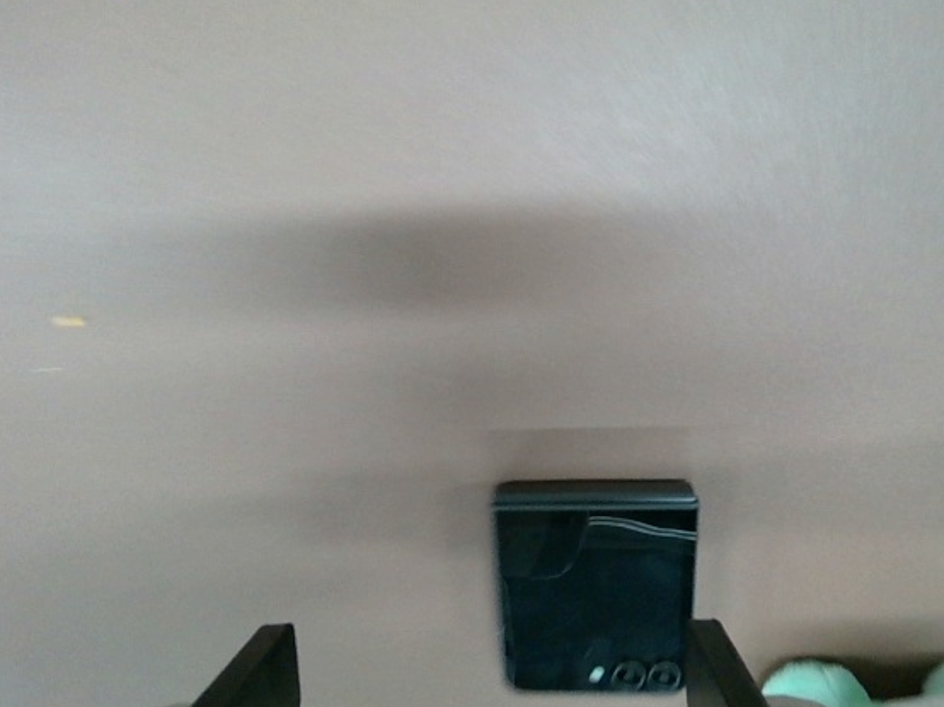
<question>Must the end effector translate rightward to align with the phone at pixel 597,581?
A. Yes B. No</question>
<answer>A. Yes</answer>
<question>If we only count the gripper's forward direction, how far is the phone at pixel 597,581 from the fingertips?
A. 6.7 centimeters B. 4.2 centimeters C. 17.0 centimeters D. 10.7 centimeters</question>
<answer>A. 6.7 centimeters</answer>
